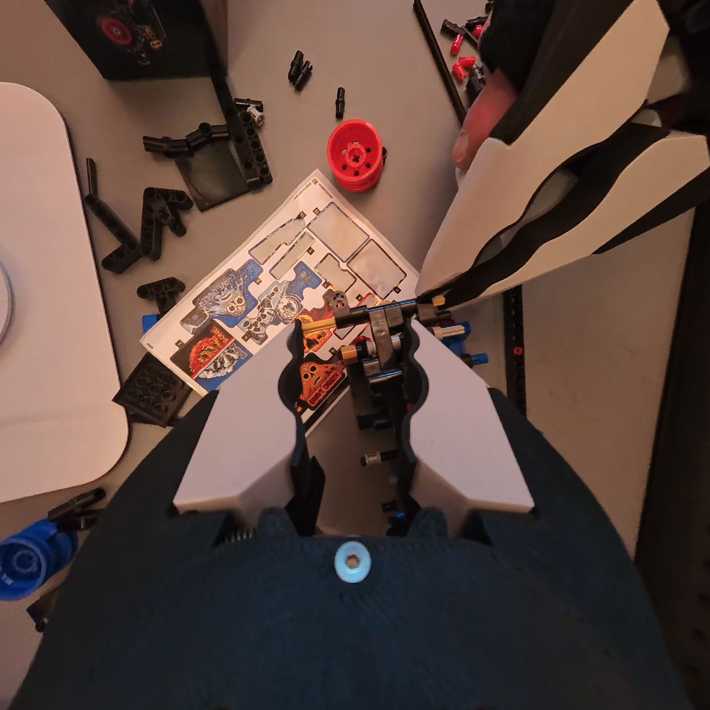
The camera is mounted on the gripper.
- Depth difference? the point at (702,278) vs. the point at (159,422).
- 1.1 in
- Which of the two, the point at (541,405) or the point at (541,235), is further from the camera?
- The point at (541,405)
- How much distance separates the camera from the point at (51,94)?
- 6.7 in
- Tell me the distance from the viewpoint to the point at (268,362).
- 4.1 in
